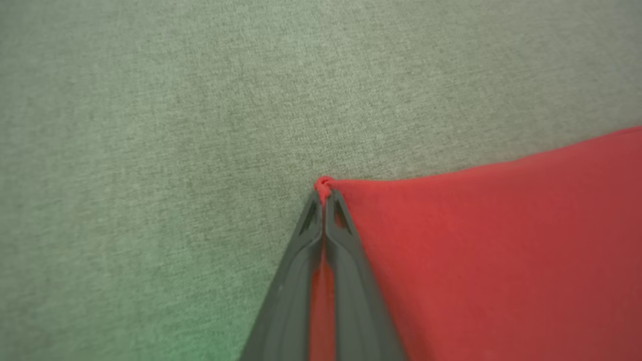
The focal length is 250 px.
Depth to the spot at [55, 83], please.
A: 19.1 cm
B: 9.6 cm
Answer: B
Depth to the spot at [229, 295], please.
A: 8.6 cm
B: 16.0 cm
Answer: A
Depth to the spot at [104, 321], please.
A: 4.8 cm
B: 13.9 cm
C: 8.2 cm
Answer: C
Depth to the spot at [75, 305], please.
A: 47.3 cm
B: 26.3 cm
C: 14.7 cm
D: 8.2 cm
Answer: D
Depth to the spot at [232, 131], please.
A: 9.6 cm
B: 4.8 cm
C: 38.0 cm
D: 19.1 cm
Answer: A
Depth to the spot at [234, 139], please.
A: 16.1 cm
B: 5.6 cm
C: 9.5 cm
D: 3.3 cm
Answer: C
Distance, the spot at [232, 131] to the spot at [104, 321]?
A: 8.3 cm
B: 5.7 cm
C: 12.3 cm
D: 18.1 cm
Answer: A
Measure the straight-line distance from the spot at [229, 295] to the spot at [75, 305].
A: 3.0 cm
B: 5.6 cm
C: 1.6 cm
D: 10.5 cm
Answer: B
